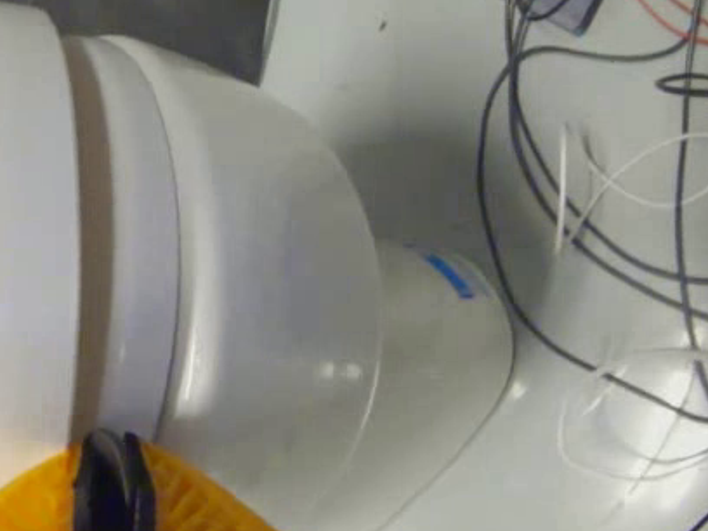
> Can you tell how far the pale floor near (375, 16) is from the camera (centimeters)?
60.1 cm
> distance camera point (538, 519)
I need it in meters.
0.399 m
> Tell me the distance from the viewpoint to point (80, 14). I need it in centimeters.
56.6 cm
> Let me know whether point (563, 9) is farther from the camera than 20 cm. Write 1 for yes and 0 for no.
1
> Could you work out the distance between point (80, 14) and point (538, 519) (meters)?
0.767 m
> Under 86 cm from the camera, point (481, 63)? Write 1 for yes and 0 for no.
1
